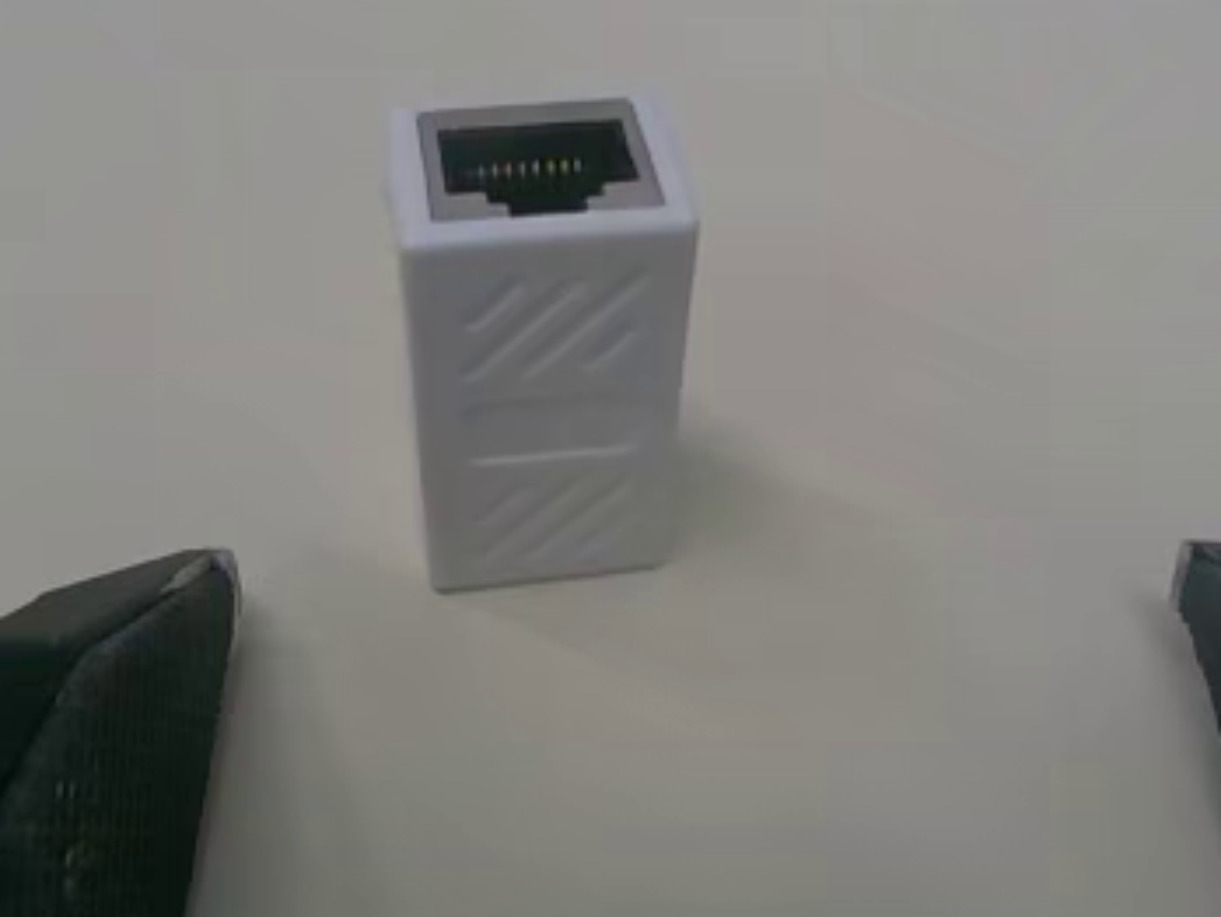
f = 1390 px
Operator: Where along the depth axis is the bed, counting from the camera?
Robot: not in this picture
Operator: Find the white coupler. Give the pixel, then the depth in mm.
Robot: (540,341), 93 millimeters
